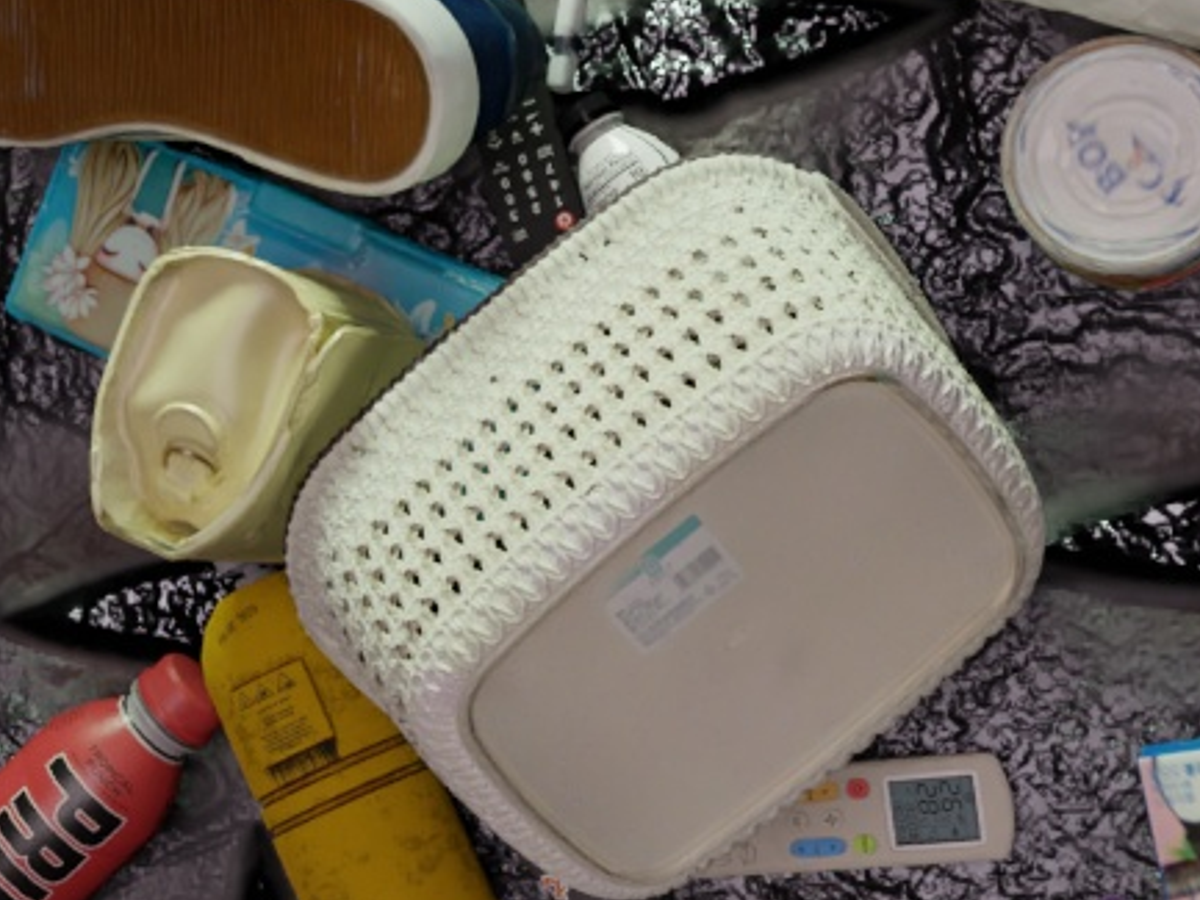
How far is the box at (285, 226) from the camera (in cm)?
101.2
